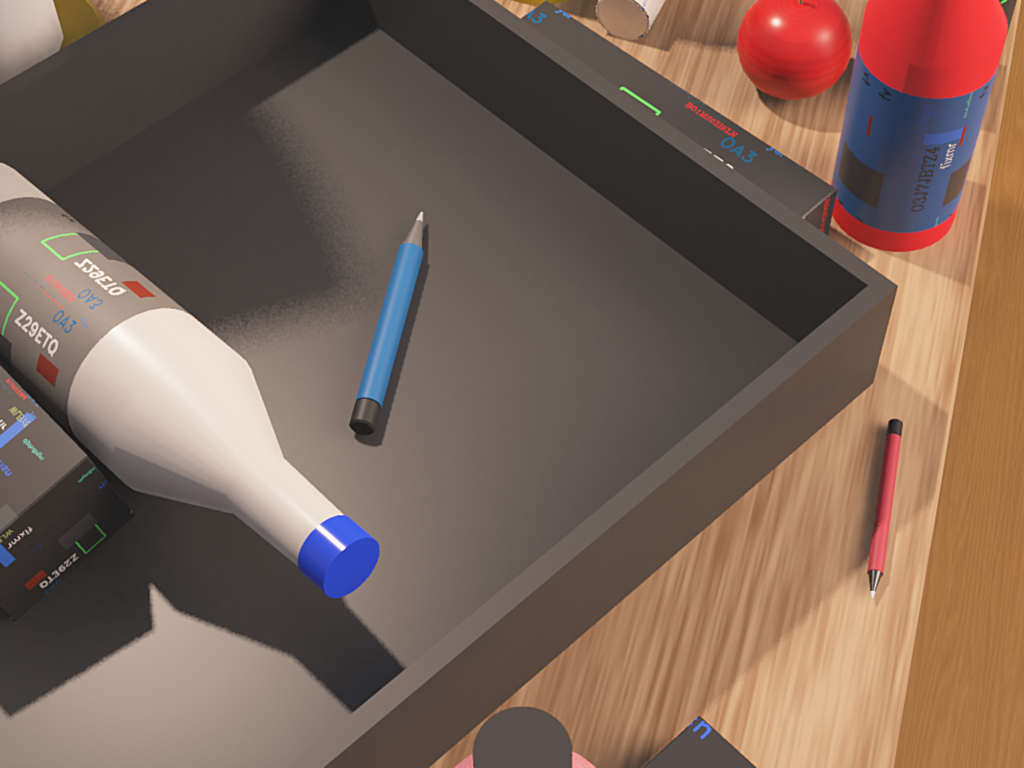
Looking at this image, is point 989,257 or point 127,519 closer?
point 127,519

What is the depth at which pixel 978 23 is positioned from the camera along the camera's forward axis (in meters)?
0.793

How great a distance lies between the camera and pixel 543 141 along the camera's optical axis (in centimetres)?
93.8

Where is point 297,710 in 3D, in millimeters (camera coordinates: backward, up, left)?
(-749, -141, 93)

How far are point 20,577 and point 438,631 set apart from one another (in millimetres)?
185

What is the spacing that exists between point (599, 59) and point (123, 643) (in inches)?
15.83

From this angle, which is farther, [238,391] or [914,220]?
[914,220]

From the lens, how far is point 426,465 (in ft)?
2.701

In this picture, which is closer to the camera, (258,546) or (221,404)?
(221,404)

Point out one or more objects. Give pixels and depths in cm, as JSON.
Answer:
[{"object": "marker", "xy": [388, 333], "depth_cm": 85.5}]

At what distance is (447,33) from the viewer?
949 millimetres

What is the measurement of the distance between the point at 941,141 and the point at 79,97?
1.451ft

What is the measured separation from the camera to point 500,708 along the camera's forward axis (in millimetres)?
751

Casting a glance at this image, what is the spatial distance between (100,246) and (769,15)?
0.377m

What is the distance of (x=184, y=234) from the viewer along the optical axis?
913 mm

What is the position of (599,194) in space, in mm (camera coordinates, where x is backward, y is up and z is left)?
(-925, 101, -47)

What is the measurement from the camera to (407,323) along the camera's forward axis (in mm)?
875

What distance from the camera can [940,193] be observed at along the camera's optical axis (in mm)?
870
